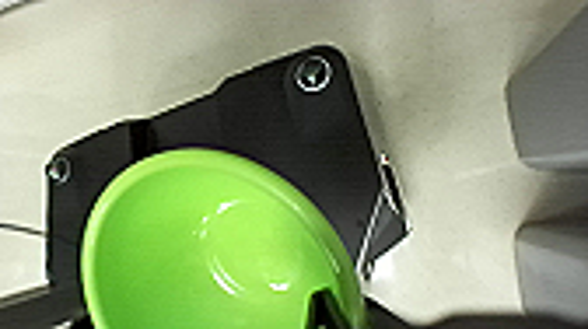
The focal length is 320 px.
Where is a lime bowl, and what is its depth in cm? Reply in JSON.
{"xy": [218, 246], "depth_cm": 16.7}
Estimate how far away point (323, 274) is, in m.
0.16
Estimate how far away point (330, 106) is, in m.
0.47
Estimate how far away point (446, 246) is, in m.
0.68
